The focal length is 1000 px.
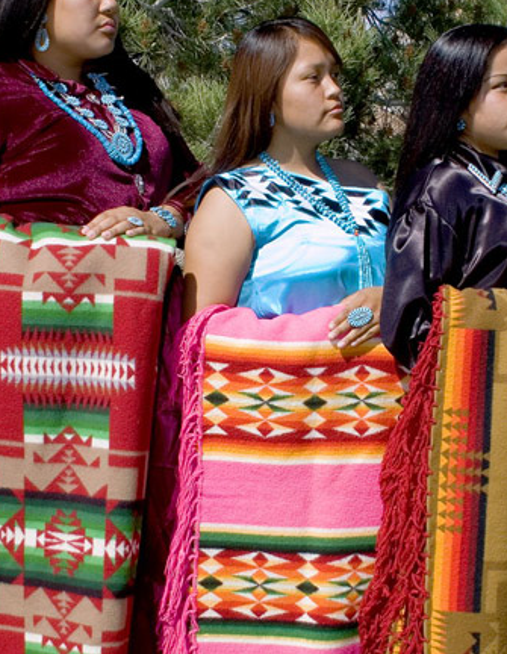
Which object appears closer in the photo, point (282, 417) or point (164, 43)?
point (282, 417)

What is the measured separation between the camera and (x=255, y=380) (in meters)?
2.12

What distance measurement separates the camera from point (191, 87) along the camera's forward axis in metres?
3.43

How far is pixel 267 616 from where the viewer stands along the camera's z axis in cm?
217

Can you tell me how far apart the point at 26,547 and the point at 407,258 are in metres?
1.00

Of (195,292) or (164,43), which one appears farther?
(164,43)

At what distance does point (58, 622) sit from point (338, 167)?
127 cm

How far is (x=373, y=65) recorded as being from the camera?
3580 mm

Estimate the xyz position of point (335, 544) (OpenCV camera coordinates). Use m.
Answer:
(0.18, 0.47, 2.14)

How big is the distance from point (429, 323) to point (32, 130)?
999mm

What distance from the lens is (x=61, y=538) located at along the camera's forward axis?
82.7 inches

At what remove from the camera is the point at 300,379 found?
6.93 feet

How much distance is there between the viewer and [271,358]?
2110 mm

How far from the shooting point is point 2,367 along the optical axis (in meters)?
2.07

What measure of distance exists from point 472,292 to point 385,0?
2289 mm

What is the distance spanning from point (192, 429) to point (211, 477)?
111 millimetres

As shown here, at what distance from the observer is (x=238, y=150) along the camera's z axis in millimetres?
2353

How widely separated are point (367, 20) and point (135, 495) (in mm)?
2338

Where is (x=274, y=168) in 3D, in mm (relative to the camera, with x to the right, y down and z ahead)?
(49, -365, 2318)

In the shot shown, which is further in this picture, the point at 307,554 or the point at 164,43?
the point at 164,43

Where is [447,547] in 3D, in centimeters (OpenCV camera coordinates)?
(38, 44, 196)
